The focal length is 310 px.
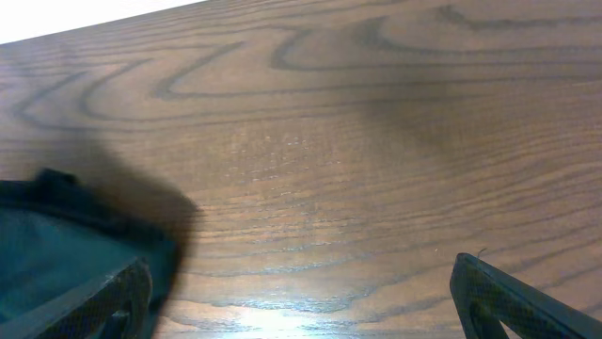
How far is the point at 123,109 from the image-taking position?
0.34 metres

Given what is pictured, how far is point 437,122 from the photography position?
0.895ft

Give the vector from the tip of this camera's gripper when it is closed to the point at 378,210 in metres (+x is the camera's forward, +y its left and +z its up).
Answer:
(0.173, -0.071, -0.002)

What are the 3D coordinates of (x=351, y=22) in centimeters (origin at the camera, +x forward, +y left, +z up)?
(31.1, -5.4, 14.9)

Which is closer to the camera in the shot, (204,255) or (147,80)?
(204,255)

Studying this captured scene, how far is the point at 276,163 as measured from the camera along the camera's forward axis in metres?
0.30

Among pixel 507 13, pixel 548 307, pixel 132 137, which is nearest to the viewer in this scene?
pixel 548 307

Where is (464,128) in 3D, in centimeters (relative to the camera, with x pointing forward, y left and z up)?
(26.7, -14.6, 3.5)

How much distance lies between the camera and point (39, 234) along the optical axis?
0.29 meters

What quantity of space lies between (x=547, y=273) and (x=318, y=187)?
7.55 inches

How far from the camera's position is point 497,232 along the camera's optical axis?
246 mm

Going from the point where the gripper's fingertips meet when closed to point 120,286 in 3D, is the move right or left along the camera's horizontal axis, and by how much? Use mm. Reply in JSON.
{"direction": "left", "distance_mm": 47}

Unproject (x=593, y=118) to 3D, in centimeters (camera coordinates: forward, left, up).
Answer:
(24.9, -24.2, 4.1)

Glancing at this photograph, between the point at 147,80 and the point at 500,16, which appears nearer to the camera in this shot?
the point at 500,16

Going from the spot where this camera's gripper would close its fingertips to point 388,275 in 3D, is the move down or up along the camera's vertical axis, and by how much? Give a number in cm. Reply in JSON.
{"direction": "down", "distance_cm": 5.5}

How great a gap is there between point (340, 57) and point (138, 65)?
23.4 centimetres

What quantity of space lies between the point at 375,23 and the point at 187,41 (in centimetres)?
20.8

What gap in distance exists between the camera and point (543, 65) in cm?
26.5

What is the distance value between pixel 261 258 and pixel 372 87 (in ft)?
0.63

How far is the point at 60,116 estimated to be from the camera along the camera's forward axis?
0.36 m

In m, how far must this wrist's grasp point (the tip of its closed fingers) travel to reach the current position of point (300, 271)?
0.18

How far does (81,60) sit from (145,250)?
26.2 cm

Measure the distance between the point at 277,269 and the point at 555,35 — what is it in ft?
1.06

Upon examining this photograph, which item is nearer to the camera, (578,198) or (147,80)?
(578,198)

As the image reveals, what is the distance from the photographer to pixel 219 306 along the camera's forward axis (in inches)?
10.98

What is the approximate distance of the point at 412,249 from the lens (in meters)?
0.26

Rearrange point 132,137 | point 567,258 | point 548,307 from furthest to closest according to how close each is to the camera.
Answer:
point 132,137 > point 567,258 > point 548,307
